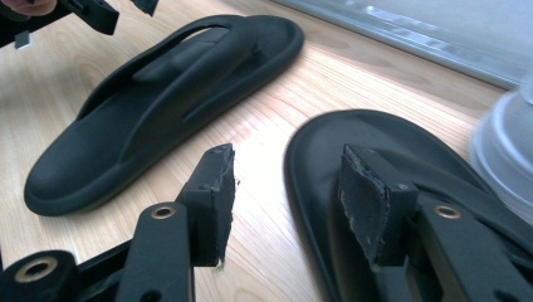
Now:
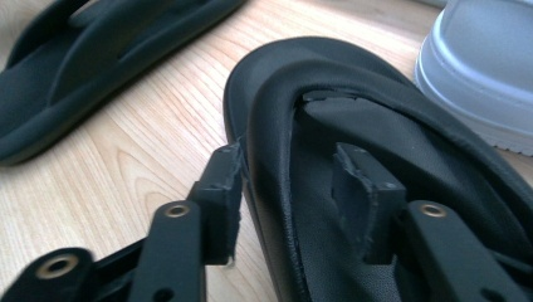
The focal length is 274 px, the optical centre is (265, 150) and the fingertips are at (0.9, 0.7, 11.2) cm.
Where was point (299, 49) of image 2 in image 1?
[356, 121]
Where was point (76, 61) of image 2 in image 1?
[147, 122]
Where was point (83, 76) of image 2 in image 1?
[151, 134]
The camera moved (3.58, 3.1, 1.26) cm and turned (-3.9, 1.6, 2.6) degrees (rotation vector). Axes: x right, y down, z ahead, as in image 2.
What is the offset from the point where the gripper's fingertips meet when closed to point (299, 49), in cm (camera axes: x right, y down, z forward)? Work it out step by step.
Same point in image 1: (356, 121)
Lens distortion: small
Corrected for the turn = (356, 121) rotated by (3.9, -1.6, -2.6) degrees = (347, 98)
Parallax in y = 98 − 49 = 49 px
Pixels from centre = 98 − 150 = -52 px
Depth = (focal length × move down − pixels from centre × move ahead) ÷ parallax = (274 × 3.1 − (-52) × 1.26) ÷ 49 = (849.4 − (-65.52)) ÷ 49 = 914.92 ÷ 49 = 18.7 cm
Right of the camera = (x − centre x) × depth ÷ focal length = (299 − 265) × 18.7 ÷ 274 = 2.3 cm
Down from the camera = (y − centre y) × depth ÷ focal length = (49 − 150) × 18.7 ÷ 274 = -6.9 cm
Offset = (right, down, depth) − fingertips = (2.3, -6.9, 18.7) − (0.9, 0.7, 11.2) = (1.4, -7.6, 7.5) cm
Between the fingers? no
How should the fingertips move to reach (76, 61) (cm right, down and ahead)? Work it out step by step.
Same point in image 1: (147, 122)
Lens distortion: small
Corrected for the turn = (147, 122) rotated by (3.9, -1.6, -2.6) degrees = (135, 108)
Parallax in x = 135 − 76 = 59 px
Pixels from centre = 135 − 265 = -130 px
Depth = (focal length × move right − pixels from centre × move ahead) ÷ parallax = (274 × 3.58 − (-130) × 1.26) ÷ 59 = (980.92 − (-163.8)) ÷ 59 = 1144.72 ÷ 59 = 19.4 cm
Right of the camera ≈ -13.6 cm
Down from the camera ≈ -6.4 cm
Offset = (right, down, depth) − fingertips = (-13.6, -6.4, 19.4) − (0.9, 0.7, 11.2) = (-14.5, -7.1, 8.2) cm
Between the fingers? no
